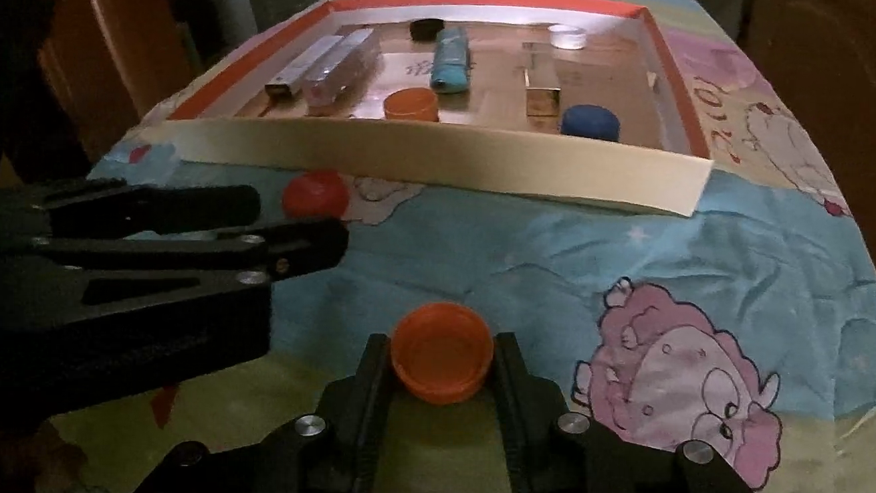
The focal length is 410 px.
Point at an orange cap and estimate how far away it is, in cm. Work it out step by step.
Pixel: (443, 360)
Edge pixels: (442, 302), (442, 405)
Apparent size = 405 − 302 = 103 px
Real size ≈ 3.0 cm
Depth = focal length × real size / apparent size = 410 × 3.0 / 103 = 11.9 cm
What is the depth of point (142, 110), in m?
0.30
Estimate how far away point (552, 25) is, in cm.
31.1
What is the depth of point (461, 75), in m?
0.23
